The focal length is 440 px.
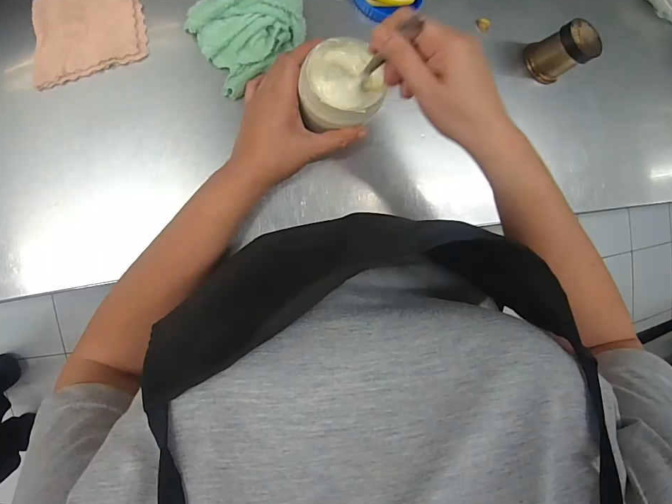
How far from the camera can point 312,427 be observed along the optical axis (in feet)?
0.521

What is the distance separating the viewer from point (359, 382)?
0.173 metres

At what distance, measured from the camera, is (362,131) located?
0.371m

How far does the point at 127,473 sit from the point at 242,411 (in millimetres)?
55

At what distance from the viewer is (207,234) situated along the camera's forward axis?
33.3 centimetres

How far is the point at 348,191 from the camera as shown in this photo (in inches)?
16.50

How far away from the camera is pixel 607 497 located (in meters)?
0.132

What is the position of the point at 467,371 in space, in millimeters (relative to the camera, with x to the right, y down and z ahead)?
(57, 50, 175)

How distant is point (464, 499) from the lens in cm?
14.1

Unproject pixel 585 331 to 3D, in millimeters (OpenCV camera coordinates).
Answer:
(174, 52, 263)

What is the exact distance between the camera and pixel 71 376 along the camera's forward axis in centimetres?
25.7

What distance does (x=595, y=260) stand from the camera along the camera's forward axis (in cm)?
28.5

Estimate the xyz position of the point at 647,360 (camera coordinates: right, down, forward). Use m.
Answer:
(0.222, 0.072, 0.242)
